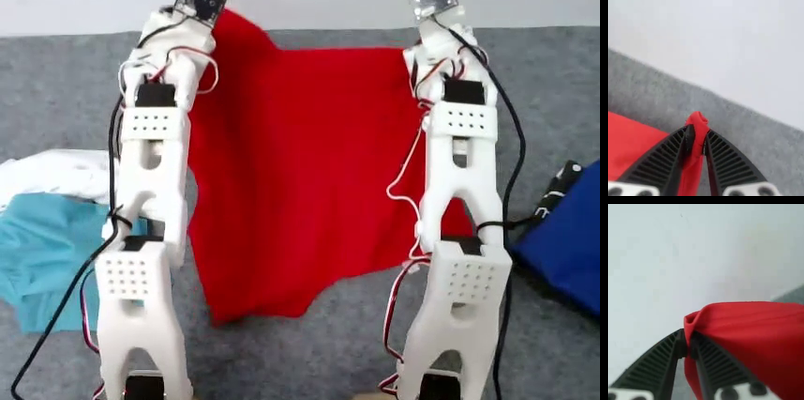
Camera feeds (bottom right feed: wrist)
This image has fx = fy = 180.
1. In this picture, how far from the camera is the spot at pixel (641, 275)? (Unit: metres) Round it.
About 0.25 m
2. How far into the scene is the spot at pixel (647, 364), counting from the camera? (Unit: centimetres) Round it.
About 9 cm
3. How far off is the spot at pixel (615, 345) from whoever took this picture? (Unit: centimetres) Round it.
About 30 cm
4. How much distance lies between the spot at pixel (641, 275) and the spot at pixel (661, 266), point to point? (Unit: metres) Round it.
About 0.03 m
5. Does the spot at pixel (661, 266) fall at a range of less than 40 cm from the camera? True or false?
True
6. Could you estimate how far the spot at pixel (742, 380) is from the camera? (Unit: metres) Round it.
About 0.08 m
